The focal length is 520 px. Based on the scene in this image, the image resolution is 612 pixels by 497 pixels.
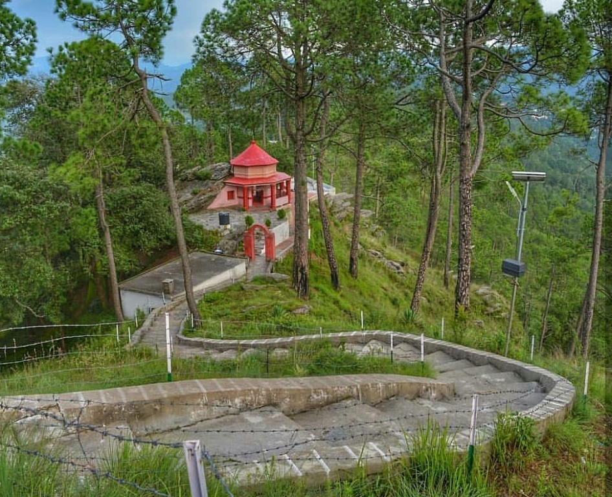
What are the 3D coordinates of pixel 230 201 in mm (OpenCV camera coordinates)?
(-4313, -2684, 29594)

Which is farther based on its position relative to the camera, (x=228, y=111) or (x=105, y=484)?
(x=228, y=111)

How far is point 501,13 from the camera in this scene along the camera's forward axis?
12.4 metres

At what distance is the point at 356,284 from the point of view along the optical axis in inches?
911

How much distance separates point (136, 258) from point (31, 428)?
18790 mm

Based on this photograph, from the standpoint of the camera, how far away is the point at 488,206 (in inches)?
2042

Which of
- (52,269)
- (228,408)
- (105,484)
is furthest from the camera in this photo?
(52,269)

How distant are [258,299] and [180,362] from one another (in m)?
8.59

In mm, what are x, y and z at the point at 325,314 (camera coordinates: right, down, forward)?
(681, 2268, 17859)

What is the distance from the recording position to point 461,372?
369 inches

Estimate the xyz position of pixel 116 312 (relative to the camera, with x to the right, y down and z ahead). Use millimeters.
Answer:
(-6780, 2307, 18531)

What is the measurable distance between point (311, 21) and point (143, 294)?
1145 cm

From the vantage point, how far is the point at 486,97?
12.4m

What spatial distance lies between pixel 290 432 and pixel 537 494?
249 cm

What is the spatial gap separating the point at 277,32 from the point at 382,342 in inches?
365

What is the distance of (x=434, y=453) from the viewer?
4.52 m

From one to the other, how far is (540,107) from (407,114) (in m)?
5.32

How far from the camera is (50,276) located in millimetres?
18156

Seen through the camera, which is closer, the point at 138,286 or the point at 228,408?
the point at 228,408

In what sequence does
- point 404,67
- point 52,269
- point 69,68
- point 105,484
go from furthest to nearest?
point 52,269 → point 404,67 → point 69,68 → point 105,484

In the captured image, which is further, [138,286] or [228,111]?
[138,286]

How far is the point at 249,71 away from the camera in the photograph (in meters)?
15.9

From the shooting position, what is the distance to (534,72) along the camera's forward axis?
10930 mm
